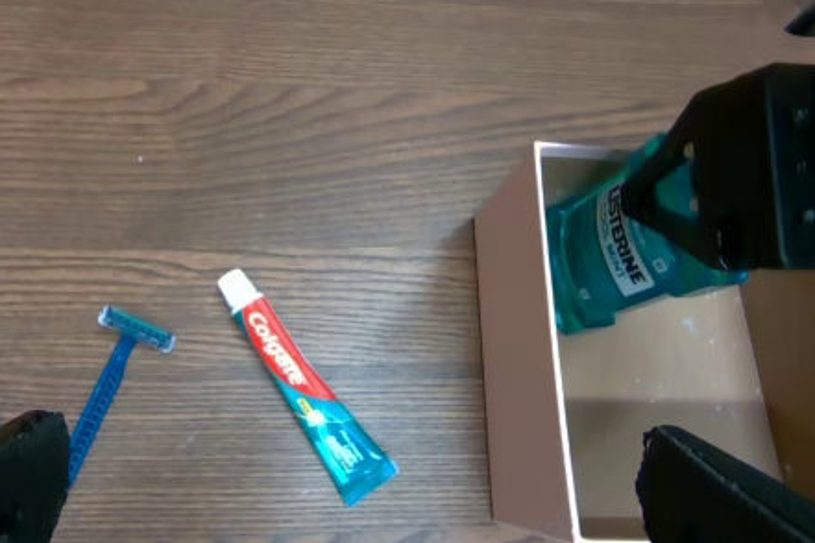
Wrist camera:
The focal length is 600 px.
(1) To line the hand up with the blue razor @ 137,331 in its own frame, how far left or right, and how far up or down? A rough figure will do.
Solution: Move the gripper 12 centimeters left and 12 centimeters down.
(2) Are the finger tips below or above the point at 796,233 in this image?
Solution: The finger tips appear below the point at 796,233 in the image.
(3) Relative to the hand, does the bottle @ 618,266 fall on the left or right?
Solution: Confirmed: right.
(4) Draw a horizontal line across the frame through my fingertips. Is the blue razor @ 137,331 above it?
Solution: Yes.
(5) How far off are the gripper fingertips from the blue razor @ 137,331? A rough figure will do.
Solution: That's about 26 centimeters.
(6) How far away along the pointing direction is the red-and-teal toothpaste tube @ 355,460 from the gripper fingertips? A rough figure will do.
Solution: 17 centimeters more.
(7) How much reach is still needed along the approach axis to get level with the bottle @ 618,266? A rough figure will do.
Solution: Roughly 18 centimeters.
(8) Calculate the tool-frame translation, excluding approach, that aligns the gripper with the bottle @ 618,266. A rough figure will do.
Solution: The sideways and vertical offset from the gripper's axis to the bottle @ 618,266 is 13 centimeters right and 7 centimeters down.
